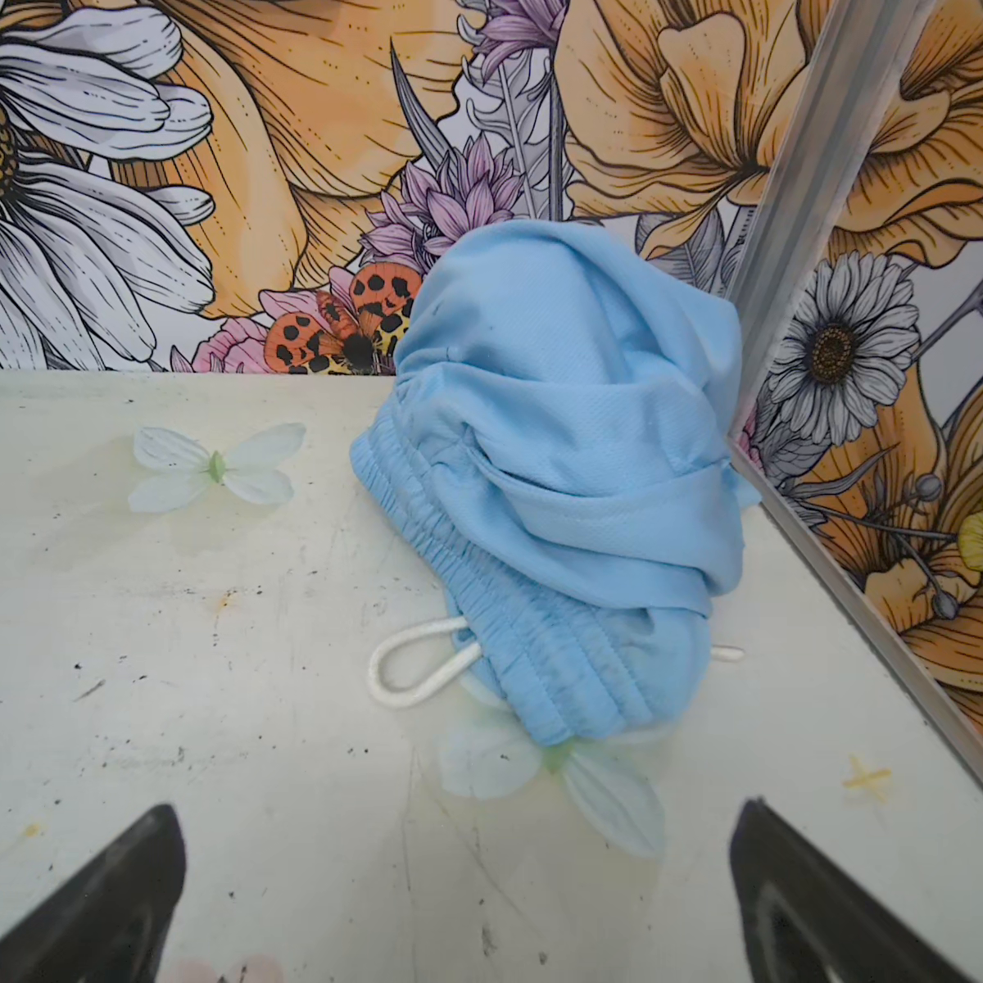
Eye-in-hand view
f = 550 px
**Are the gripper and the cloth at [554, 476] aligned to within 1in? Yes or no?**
no

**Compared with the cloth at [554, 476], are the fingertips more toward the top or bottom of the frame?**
bottom

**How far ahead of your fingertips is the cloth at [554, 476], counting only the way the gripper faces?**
~12.4cm

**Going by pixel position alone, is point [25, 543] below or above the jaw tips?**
above

